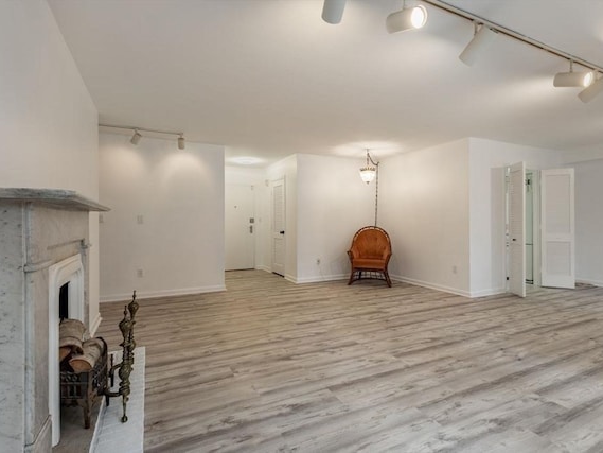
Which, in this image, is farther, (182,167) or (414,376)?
(182,167)

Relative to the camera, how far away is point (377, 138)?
4.88 meters

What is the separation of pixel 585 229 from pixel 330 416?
6.59 m

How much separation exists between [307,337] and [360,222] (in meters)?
3.82

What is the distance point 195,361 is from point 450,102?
3589mm

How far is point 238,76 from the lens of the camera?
2790mm

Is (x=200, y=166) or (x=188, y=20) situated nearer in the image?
(x=188, y=20)

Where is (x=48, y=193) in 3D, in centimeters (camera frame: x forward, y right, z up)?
(102, -82, 11)

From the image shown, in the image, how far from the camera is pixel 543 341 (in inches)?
120

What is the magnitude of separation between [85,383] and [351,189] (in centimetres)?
554

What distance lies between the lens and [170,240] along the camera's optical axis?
4.95 m

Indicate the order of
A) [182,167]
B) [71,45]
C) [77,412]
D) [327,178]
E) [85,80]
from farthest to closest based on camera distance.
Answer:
1. [327,178]
2. [182,167]
3. [85,80]
4. [71,45]
5. [77,412]

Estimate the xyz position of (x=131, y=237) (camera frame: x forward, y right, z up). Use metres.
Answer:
(4.69, -2.53, -0.16)

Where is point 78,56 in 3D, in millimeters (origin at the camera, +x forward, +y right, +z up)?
(2445, -1730, 1320)

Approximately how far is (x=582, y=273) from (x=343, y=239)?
179 inches

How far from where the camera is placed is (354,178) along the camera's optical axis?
6489 mm

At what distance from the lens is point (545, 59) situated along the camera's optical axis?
2497 millimetres

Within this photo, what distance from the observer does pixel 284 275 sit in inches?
259

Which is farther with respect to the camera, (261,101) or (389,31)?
(261,101)

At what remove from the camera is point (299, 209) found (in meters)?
6.00

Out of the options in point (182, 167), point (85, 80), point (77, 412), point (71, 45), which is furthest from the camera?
point (182, 167)

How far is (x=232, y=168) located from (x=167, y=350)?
17.4 ft

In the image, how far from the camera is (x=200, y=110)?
3.65 m
